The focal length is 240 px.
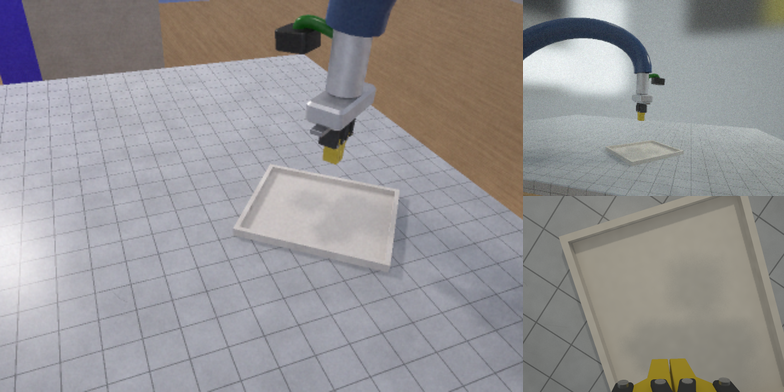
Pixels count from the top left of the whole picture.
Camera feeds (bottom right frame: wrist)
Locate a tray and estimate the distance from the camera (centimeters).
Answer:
(683, 293), 23.1 centimeters

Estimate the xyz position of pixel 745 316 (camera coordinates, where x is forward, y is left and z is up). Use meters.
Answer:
(0.233, -0.089, -0.022)

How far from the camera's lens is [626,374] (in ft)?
0.790

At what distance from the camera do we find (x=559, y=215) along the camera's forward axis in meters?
0.228

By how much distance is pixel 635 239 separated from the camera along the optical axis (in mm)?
226

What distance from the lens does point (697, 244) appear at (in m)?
0.226

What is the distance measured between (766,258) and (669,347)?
12.6cm

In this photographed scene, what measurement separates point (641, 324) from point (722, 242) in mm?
109

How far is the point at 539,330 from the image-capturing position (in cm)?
24.0

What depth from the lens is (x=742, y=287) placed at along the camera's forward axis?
23.0cm

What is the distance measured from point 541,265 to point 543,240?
2.3 centimetres

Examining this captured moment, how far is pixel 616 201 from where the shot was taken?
0.226 meters

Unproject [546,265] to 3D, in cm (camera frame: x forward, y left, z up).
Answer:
(23.3, 10.2, 2.8)

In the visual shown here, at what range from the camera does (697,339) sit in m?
0.236

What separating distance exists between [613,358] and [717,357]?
3.98 inches
